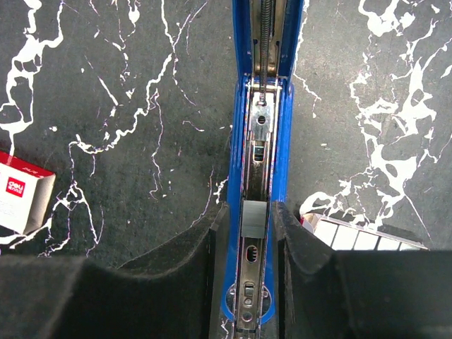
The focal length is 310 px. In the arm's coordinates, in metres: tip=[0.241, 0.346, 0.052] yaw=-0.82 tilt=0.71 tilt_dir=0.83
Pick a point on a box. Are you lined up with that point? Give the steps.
Box: at (9, 185)
Spot straight below the gripper: (249, 206)
Gap right in the image ≈ -0.138 m
Gap up in the image ≈ 0.008 m
Image right, in the arm's axes = (cos(yaw), sin(yaw)) = (cos(-0.82), sin(-0.82)) = (0.682, -0.731)
Image up, in the arm's axes = (-sin(yaw), cos(yaw)) = (0.731, 0.682)
Move = gap right × image right + gap up × image up = -0.138 × (0.682, -0.731) + 0.008 × (0.731, 0.682) = (-0.088, 0.106) m
New position = tip + move = (0.241, 0.346) + (-0.088, 0.106) = (0.153, 0.452) m
Length of the move = √((-0.088)² + 0.106²) = 0.138 m
Lined up (within 0.02 m)? 0.138 ≥ 0.02, so no
